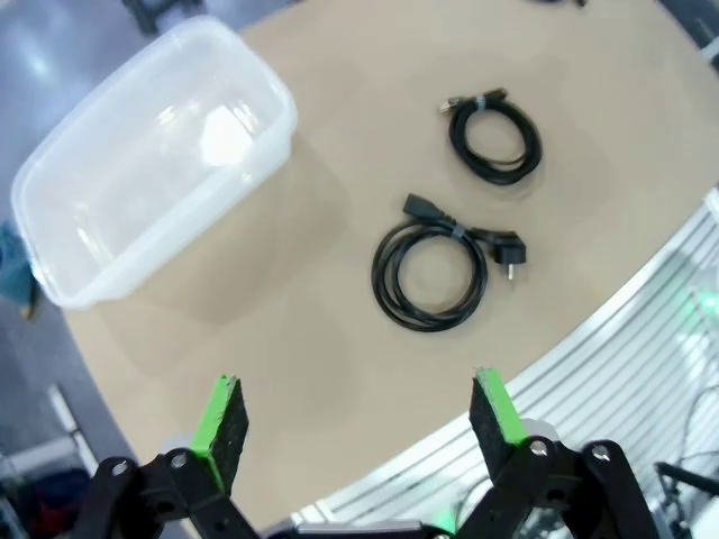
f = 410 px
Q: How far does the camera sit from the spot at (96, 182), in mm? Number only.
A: 461
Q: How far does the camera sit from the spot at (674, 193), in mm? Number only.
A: 471
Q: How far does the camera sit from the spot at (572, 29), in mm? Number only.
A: 509
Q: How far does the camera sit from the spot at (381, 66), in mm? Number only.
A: 497
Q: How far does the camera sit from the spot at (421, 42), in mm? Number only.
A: 502
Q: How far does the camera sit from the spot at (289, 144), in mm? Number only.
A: 433
